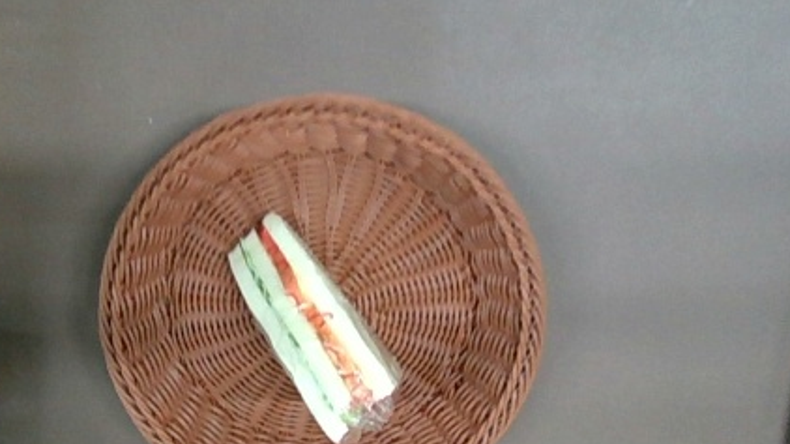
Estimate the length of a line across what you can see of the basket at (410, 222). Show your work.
Real span ≈ 29.6 cm
Edges: (101, 339), (542, 276)
Apparent span = √((542 − 101)² + (339 − 276)²) = 445 px
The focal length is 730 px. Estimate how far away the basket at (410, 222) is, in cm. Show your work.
Distance = focal length × real span / apparent span = 730 × 29.6 / 445 = 48.6 cm
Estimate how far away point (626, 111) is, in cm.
50.3
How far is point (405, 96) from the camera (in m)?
0.503
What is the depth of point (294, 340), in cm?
45.0
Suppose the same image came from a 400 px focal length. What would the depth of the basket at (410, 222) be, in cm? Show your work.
Distance = focal length × real span / apparent span = 400 × 29.6 / 445 = 26.6 cm
